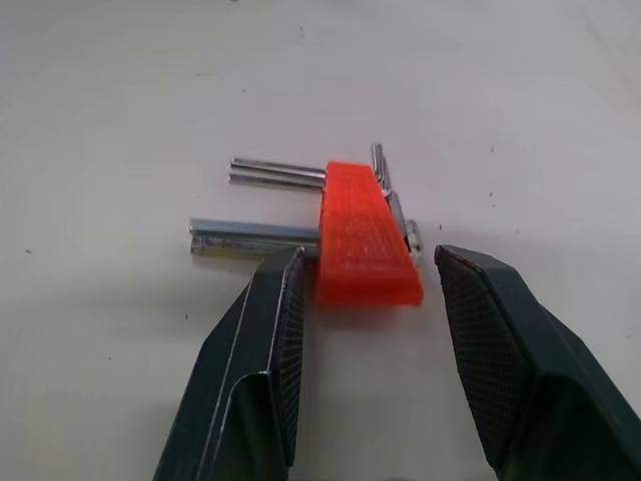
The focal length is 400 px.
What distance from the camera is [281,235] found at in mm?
105

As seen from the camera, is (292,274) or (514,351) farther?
(292,274)

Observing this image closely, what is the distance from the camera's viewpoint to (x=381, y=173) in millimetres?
128

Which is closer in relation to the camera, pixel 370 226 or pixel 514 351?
pixel 514 351

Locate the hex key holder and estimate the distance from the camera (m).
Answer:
(365, 234), 0.101 m

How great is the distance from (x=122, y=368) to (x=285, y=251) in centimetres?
4.6

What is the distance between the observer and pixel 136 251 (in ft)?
0.32

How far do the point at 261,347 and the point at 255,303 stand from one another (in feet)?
0.04

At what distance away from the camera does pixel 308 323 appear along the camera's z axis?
0.10 m

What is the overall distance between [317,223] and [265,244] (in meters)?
0.02

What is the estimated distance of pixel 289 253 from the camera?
100 mm

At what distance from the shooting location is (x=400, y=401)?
0.09 meters

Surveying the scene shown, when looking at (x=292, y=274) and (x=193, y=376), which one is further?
(x=292, y=274)

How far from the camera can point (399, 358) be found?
0.312 ft

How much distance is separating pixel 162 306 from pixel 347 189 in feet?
0.19

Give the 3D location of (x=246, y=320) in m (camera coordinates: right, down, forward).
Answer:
(-0.013, 0.015, 0.071)

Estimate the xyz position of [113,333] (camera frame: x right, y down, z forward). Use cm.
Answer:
(-4.5, 2.1, 8.6)

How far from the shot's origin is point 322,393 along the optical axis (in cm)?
8.7
